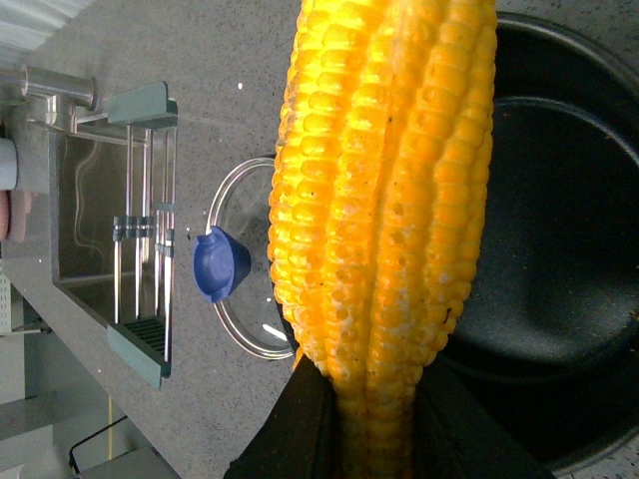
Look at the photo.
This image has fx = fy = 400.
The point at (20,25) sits 0.777 m from the camera.
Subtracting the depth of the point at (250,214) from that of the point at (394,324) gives -0.289 m.
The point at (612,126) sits 0.170 m from the camera.
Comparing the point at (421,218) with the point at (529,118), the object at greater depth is the point at (529,118).
